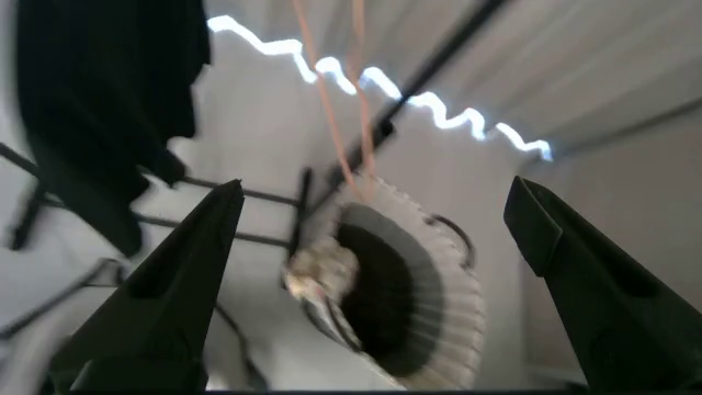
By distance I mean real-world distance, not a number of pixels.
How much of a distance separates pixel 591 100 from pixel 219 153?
4.143 ft

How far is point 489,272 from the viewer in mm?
1382

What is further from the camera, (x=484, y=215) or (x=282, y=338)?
(x=484, y=215)

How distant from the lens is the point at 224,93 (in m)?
1.184

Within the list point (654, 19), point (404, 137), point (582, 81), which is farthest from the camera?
point (404, 137)

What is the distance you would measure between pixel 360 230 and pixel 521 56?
737 millimetres

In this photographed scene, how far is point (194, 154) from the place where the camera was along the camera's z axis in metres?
1.113

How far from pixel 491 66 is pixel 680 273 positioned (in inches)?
32.31

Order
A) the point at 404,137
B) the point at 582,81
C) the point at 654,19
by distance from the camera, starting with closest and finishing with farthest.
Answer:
the point at 654,19 → the point at 582,81 → the point at 404,137

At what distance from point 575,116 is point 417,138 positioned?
1.895 feet

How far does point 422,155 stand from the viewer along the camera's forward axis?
1.379 metres

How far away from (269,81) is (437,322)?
95.2 cm

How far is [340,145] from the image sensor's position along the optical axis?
1.270 metres

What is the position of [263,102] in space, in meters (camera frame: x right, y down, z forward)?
(-0.286, -0.327, 1.221)

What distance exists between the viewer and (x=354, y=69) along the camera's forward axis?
1269mm

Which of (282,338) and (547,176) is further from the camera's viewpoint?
(547,176)

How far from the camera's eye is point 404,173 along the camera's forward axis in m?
1.339

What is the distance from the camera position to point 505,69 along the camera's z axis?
1.152 metres

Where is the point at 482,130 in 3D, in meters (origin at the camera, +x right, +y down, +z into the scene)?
(0.570, -0.281, 1.477)

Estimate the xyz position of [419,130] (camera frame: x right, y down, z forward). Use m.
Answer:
(0.289, -0.264, 1.394)

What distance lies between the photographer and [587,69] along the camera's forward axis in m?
1.071

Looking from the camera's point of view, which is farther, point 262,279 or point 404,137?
point 404,137

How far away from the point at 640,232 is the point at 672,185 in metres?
0.164
